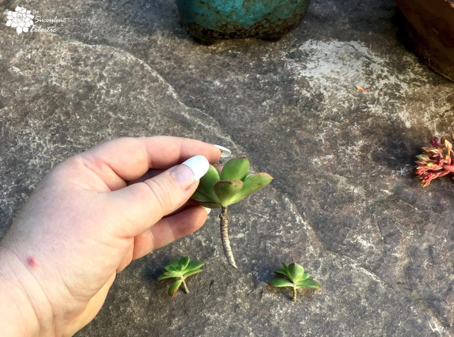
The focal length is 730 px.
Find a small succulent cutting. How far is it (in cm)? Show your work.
Location: (228, 193)
Edge pixels: (229, 264), (239, 157)
Apparent size = √((239 − 229)² + (264 − 157)²) = 107 px
Actual size ≈ 6.1 cm
Depth = focal length × actual size / apparent size = 730 × 6.1 / 107 = 41.6 cm
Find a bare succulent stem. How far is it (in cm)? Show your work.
Location: (226, 237)
Edge pixels: (222, 206), (232, 266)
Apparent size = √((232 − 222)² + (266 − 206)²) = 61 px
Actual size ≈ 3.7 cm
Depth = focal length × actual size / apparent size = 730 × 3.7 / 61 = 44.3 cm
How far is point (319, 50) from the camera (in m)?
0.605
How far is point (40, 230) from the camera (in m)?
0.383
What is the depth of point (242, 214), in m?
0.499
